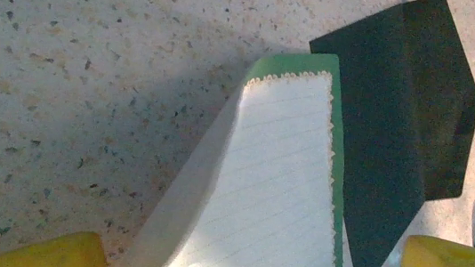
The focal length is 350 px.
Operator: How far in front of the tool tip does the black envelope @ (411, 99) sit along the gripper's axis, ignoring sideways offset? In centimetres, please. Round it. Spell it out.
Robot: Nineteen centimetres
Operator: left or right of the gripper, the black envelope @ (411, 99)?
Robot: Right
